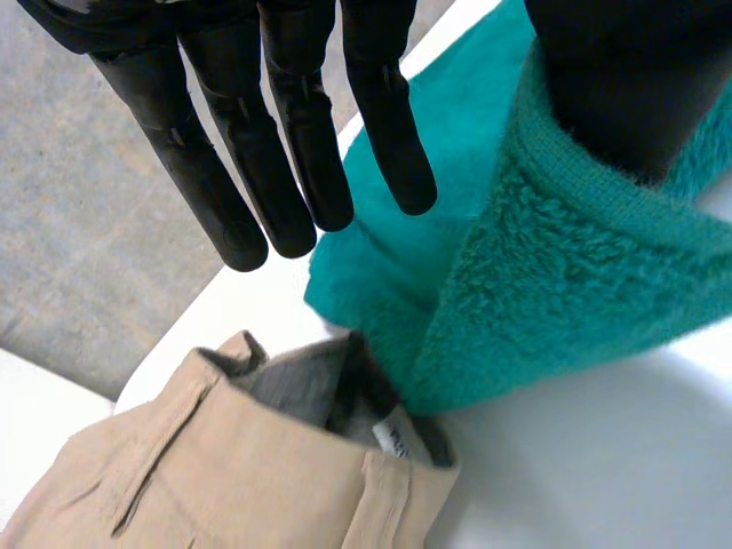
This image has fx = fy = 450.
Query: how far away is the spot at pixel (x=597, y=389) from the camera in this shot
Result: About 15.5 centimetres.
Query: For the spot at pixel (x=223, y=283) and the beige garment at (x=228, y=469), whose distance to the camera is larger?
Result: The spot at pixel (x=223, y=283).
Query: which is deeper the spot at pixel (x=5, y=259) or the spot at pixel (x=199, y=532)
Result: The spot at pixel (x=5, y=259).
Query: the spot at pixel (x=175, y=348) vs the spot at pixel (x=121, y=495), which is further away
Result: The spot at pixel (x=175, y=348).
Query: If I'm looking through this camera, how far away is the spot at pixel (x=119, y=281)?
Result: About 51.1 centimetres.
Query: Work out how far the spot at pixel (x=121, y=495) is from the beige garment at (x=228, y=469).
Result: About 4.0 centimetres.
